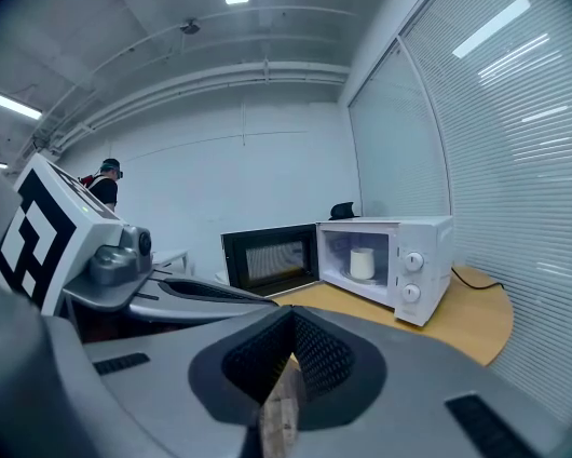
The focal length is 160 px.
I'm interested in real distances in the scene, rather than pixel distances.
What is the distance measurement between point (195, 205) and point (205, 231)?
1.218 ft

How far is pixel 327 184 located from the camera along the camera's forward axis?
2.102 metres

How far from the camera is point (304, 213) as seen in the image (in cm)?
210.2

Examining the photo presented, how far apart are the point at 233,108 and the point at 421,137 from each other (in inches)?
92.24

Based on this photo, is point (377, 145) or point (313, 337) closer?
point (313, 337)

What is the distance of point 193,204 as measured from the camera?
2.008 meters

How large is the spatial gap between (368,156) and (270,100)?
163.5 cm

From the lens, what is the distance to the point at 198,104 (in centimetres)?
196.2

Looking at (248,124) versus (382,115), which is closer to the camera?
(382,115)

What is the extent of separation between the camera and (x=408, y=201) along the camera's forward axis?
1122 mm

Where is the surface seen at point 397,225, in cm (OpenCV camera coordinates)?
(28.9, -1.0, 37.2)

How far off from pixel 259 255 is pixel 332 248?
1.148ft

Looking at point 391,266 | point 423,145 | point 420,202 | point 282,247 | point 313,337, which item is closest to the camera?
point 313,337

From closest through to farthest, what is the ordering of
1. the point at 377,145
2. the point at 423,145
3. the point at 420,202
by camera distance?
1. the point at 423,145
2. the point at 420,202
3. the point at 377,145

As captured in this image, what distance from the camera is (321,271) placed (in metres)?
0.660

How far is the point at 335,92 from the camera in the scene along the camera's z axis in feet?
6.728

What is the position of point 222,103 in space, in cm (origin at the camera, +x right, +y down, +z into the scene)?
(-94.5, -185.7, 199.1)

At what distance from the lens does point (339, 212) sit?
6.127 feet

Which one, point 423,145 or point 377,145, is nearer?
point 423,145

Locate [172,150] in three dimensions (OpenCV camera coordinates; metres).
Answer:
(-1.645, -1.126, 1.963)

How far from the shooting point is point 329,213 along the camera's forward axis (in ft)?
6.926

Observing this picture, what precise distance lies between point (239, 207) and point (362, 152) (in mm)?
1662

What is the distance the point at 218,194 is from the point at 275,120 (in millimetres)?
1311
